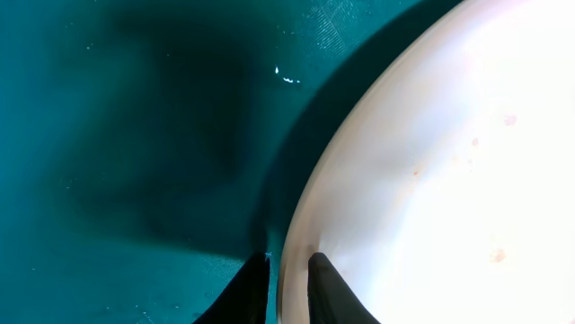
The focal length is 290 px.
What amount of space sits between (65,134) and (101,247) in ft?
0.12

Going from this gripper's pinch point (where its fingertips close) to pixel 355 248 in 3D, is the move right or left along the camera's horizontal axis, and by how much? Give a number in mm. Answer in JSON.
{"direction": "right", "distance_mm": 23}

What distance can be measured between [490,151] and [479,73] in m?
0.03

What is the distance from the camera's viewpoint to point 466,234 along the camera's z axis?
10.5 centimetres

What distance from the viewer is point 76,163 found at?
3.15 inches

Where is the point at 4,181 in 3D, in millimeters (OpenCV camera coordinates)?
(-78, 5, 79)

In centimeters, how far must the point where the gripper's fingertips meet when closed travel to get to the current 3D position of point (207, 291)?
2.9

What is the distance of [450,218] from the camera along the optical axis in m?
0.10

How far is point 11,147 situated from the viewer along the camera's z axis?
3.01 inches

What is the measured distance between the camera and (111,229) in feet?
0.29

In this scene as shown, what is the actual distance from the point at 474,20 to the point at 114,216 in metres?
0.12

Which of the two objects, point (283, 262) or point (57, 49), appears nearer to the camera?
point (57, 49)

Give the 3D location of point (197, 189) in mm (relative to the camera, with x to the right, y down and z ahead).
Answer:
(-27, 8, 87)

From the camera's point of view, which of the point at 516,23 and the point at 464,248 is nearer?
the point at 516,23

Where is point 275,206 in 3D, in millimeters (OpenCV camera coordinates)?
(-4, 14, 92)

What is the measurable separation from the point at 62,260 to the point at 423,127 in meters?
0.12

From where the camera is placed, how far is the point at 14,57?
0.07 metres

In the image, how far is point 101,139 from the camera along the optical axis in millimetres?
79

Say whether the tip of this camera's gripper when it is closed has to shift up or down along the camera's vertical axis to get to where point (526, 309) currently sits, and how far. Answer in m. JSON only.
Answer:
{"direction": "down", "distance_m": 0.028}

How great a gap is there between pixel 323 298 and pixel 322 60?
61mm

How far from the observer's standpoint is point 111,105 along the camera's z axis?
7.7 centimetres

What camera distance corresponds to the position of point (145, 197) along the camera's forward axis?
0.281ft

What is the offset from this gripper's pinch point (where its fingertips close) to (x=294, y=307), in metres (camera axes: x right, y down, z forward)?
(0.003, 0.016, 0.006)

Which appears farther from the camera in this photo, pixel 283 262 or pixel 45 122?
pixel 283 262
